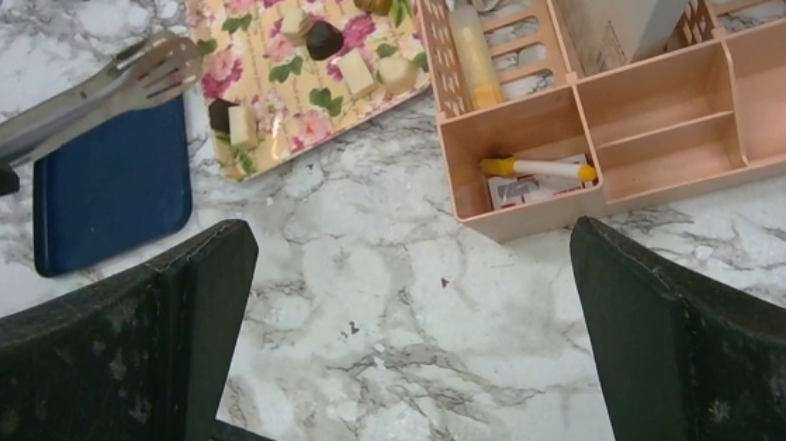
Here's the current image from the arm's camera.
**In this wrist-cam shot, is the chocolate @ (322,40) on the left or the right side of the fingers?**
left

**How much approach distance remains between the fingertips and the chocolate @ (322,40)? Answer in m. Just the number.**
0.299

